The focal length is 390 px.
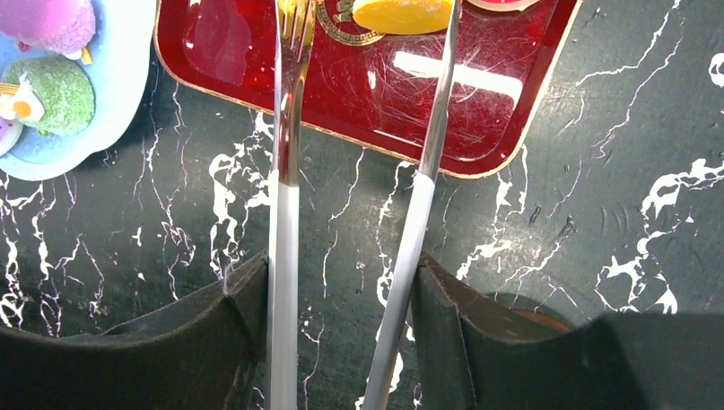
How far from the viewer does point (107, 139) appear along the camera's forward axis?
27.8 centimetres

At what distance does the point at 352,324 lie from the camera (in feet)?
0.96

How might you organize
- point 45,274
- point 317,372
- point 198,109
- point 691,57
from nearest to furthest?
point 691,57 → point 198,109 → point 317,372 → point 45,274

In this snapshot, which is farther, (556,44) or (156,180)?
(156,180)

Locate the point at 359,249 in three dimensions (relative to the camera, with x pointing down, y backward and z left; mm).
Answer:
(32, -277, 2)

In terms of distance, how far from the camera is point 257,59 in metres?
0.26

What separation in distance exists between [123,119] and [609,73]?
0.31 m

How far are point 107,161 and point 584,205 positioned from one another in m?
0.34

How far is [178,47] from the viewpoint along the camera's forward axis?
0.866 feet

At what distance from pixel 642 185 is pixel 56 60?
0.40 metres

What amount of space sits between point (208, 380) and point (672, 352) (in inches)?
3.12

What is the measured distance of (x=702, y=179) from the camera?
0.23 meters

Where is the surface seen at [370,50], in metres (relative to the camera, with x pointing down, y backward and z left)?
(-0.096, -0.244, -0.006)

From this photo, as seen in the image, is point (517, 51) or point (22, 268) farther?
point (22, 268)

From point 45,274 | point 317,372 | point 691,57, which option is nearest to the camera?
point 691,57

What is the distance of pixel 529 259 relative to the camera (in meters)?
0.26

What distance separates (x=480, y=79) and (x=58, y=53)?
11.55 inches

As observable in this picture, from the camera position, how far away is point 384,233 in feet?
0.89

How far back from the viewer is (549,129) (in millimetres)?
235

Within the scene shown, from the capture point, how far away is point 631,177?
0.23 metres

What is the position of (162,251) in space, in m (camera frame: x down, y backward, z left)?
(0.038, -0.311, 0.160)

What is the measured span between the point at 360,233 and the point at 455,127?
0.314 ft

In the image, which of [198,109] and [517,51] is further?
[198,109]
